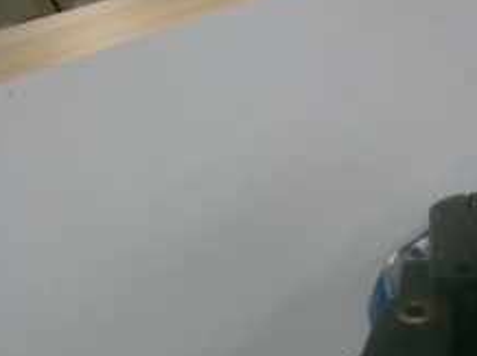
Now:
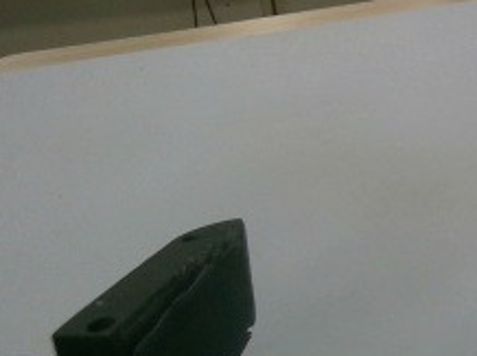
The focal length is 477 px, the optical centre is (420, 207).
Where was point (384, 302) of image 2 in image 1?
out of view
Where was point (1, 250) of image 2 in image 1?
out of view
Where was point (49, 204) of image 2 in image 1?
out of view
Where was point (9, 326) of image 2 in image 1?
out of view
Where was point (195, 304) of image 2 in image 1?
on the gripper
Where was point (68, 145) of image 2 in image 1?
out of view
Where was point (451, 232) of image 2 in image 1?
out of view
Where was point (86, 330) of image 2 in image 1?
on the gripper
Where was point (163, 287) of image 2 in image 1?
on the gripper
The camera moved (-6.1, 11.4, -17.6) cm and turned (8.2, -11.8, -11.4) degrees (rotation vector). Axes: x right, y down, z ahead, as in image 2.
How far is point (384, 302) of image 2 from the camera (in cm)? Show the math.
Match in image 1: out of view, so can't triangulate
Depth by eye ~ 18.9 cm
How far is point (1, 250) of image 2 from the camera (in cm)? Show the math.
Match in image 1: out of view, so can't triangulate
Depth by eye ~ 20.4 cm
